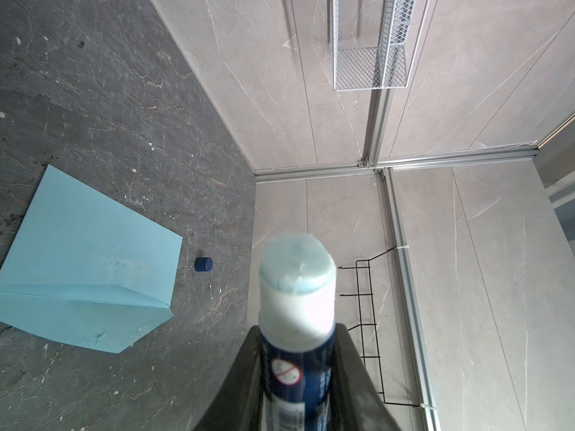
I need to know which is nearer the camera, the uncapped glue stick at pixel (x=297, y=299) or the small dark blue cap at pixel (x=203, y=265). Answer in a sentence.

That's the uncapped glue stick.

distance from camera to the flat envelope at pixel (x=85, y=242)? Report lengths in mm. Tell me briefly.

About 274 mm from the camera.

i need the depth for point (x=139, y=270)
Report lengths in mm. Answer in a sentence.

I'd estimate 342 mm.

